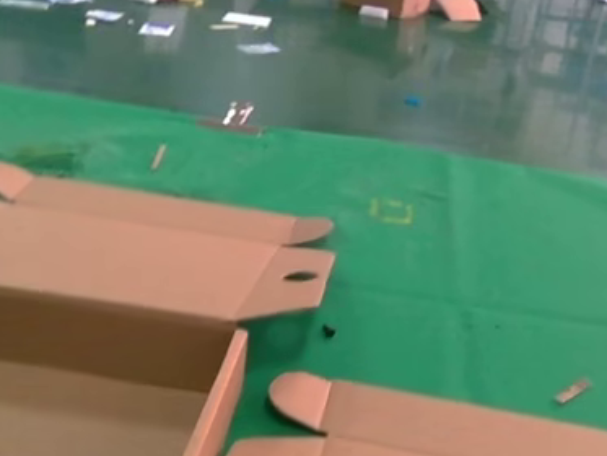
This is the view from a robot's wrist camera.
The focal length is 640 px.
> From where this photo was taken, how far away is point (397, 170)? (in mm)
675 millimetres
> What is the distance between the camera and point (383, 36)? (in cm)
389.9 centimetres
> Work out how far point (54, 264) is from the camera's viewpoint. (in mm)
431 millimetres
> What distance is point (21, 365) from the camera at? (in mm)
401 millimetres
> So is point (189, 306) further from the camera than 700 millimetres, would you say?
no
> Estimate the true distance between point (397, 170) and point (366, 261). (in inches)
7.1 inches
